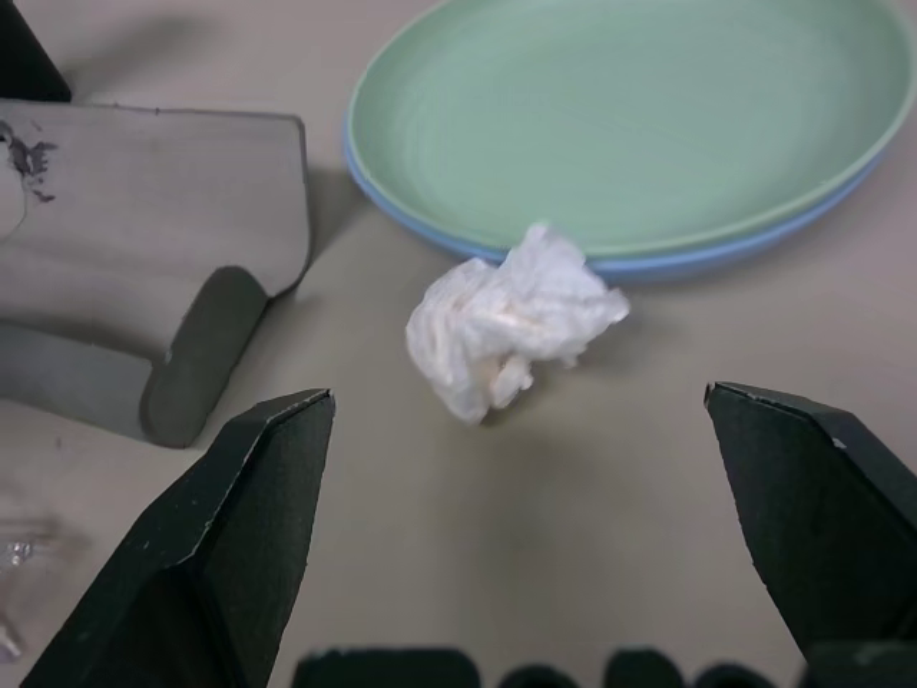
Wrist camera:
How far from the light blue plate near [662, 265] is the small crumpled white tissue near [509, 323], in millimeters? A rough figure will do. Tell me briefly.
Straight line: 43 mm.

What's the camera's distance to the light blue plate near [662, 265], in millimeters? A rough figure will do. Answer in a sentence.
It's 145 mm away.

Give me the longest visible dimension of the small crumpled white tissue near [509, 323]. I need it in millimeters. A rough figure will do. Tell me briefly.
Around 51 mm long.

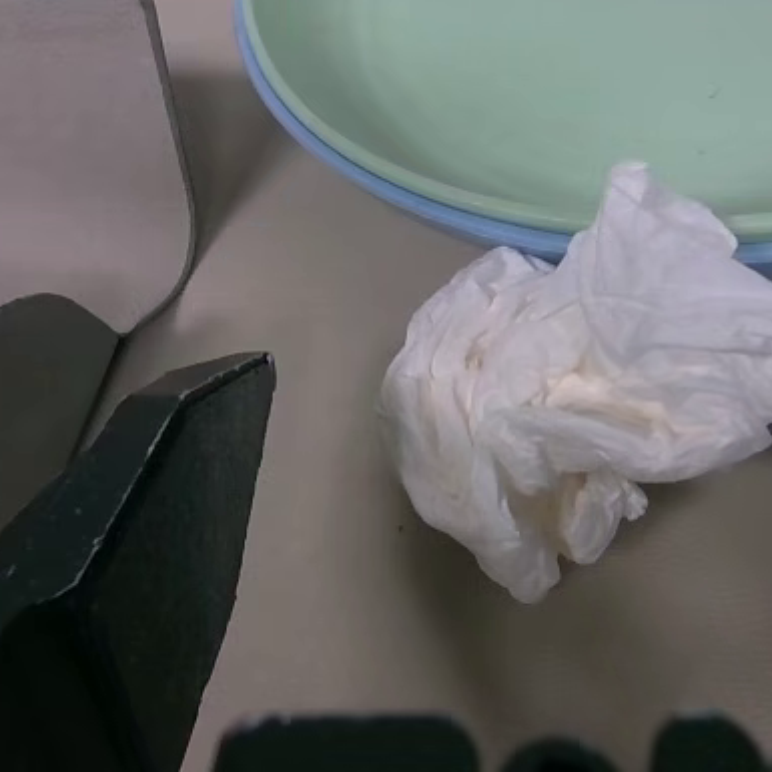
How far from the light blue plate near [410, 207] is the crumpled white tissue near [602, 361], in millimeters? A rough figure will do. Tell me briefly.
Straight line: 39 mm.

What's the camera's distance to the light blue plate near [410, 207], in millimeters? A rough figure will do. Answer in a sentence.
It's 115 mm away.

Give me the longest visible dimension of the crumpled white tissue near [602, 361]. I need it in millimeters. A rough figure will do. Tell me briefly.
Around 51 mm long.

